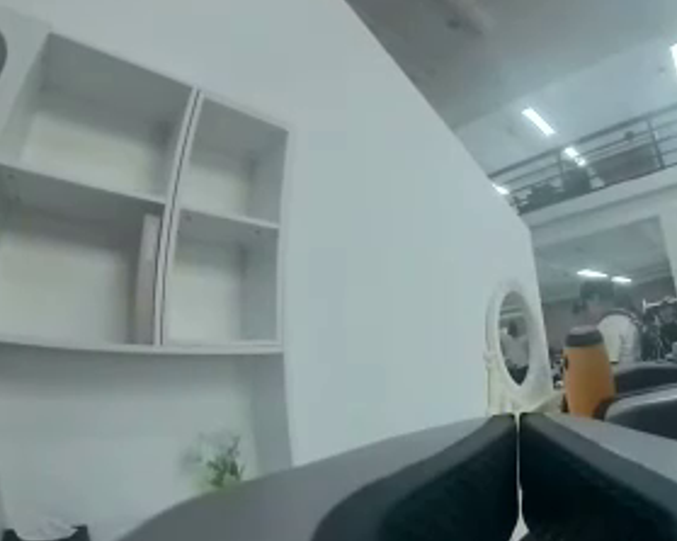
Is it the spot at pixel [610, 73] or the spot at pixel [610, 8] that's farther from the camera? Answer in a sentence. That would be the spot at pixel [610, 73].
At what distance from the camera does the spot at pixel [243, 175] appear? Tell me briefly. Looks like 1.27 m.
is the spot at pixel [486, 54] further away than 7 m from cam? no
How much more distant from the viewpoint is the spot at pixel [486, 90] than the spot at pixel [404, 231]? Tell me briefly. Roughly 2.97 m farther from the camera.
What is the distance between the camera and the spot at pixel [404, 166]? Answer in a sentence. The camera is 1.80 m from the spot at pixel [404, 166].
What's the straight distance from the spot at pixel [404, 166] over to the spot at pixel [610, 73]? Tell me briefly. About 4.13 m apart.
